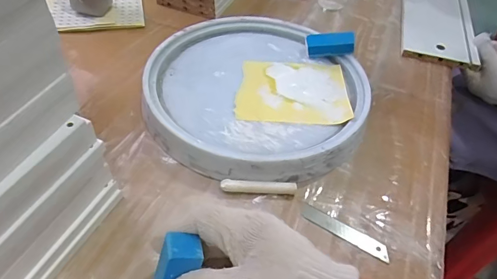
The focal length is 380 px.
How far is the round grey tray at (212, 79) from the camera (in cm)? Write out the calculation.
Edge pixels: (142, 99), (371, 99)
Actual size ≈ 30.4 cm
Size in the image = 371 - 142 = 229 px
Depth = focal length · actual size / size in the image = 380 · 30.4 / 229 = 50.4 cm
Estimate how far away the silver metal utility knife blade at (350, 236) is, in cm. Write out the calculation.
Edge pixels: (300, 206), (389, 256)
Actual size ≈ 10.4 cm
Size in the image = √((389 - 300)² + (256 - 206)²) = 102 px
Depth = focal length · actual size / size in the image = 380 · 10.4 / 102 = 38.7 cm
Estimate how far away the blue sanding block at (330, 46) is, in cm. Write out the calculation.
Edge pixels: (306, 46), (354, 42)
Actual size ≈ 7.0 cm
Size in the image = √((354 - 306)² + (46 - 42)²) = 48 px
Depth = focal length · actual size / size in the image = 380 · 7.0 / 48 = 55.4 cm
